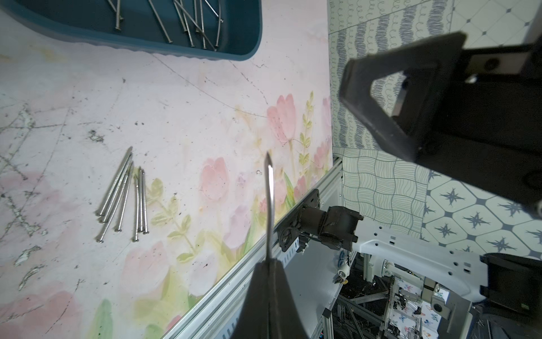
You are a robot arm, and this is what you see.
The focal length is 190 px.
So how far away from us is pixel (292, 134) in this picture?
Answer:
46.1 cm
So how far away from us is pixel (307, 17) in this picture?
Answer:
45.0 cm
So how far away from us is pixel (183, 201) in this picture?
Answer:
27.1 cm
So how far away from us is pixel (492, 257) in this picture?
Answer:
30.9 cm
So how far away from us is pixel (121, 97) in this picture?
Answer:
20.5 cm
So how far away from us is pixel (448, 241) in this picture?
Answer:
60.6 cm
